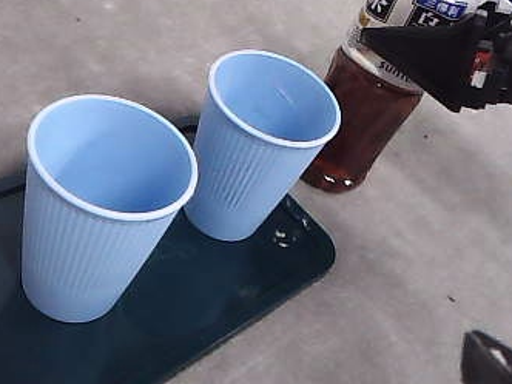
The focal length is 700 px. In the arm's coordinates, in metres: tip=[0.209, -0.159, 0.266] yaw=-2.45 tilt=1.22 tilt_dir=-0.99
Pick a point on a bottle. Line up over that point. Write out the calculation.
Bottle: pixel (366, 104)
Going straight down, the gripper lands: below the image
Error right in the image ≈ 0.146 m
Error up in the image ≈ 0.338 m
Image right, in the arm's axes = (cos(yaw), sin(yaw)) = (cos(-2.45), sin(-2.45)) = (-0.770, -0.638)
Image up, in the arm's axes = (-sin(yaw), cos(yaw)) = (0.638, -0.770)
Move = error right × image right + error up × image up = 0.146 × (-0.770, -0.638) + 0.338 × (0.638, -0.770) = (0.103, -0.353) m
Goal = tip + move = (0.209, -0.159) + (0.103, -0.353) = (0.312, -0.512) m
Length of the move = √(0.103² + (-0.353)²) = 0.368 m
Lined up before the move (within 0.02 m)? 0.368 ≥ 0.02, so no
